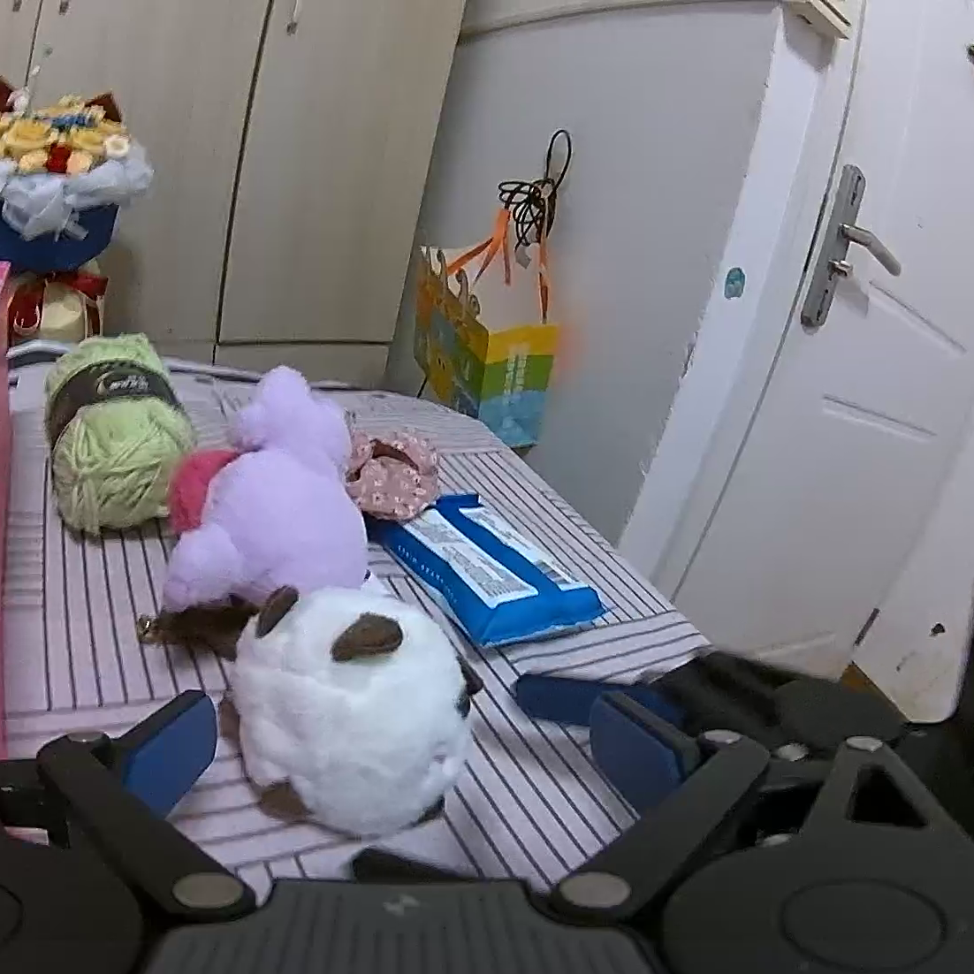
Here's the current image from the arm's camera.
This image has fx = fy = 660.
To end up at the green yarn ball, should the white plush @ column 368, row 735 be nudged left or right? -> Left.
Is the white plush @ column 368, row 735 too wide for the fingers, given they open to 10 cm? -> No.
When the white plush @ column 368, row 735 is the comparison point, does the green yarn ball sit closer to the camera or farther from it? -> Farther.
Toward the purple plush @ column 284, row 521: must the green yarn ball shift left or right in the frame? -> Right.
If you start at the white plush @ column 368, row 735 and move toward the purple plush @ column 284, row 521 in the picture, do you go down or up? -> Up.
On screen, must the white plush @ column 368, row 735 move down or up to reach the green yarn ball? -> Up.
